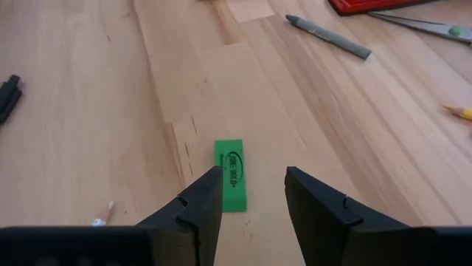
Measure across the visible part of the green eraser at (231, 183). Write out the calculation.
Real size ~ 4.9 cm
Edge pixels: (227, 139), (234, 212)
Apparent size = sqrt((234 - 227)**2 + (212 - 139)**2) = 73 px
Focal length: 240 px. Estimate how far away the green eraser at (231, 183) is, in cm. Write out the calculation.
Depth = focal length * real size / apparent size = 240 * 4.9 / 73 = 16.1 cm
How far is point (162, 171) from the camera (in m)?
0.166
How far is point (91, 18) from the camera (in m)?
0.242
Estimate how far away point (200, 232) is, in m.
0.060
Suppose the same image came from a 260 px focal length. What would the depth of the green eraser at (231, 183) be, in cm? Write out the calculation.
Depth = focal length * real size / apparent size = 260 * 4.9 / 73 = 17.5 cm
